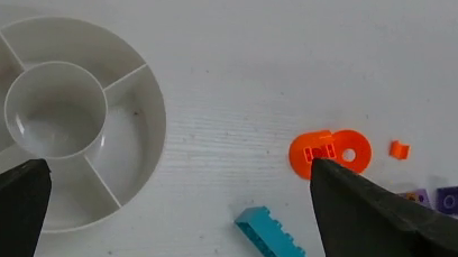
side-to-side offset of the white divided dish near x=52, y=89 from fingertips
9.0 cm left.
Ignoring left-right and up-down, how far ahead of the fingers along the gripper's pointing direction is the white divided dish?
12.2 cm.
